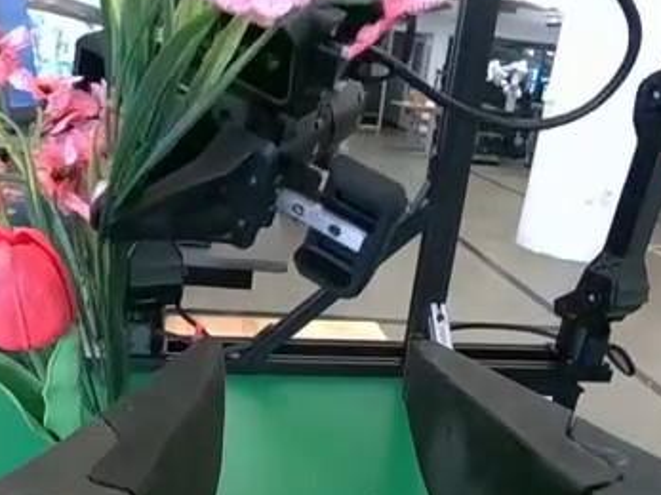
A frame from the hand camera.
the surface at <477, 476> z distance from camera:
8.0 cm
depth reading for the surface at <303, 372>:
77.4 cm
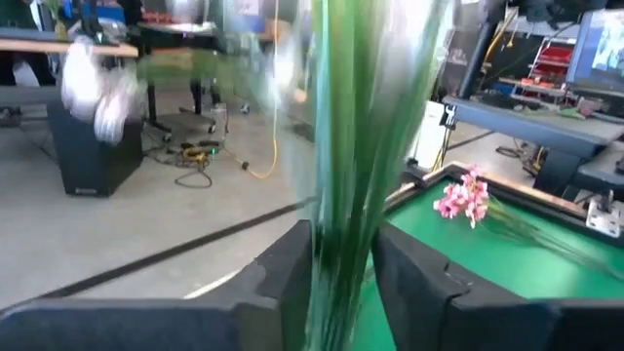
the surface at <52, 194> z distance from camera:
188.9 cm
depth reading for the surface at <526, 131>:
89.1 cm
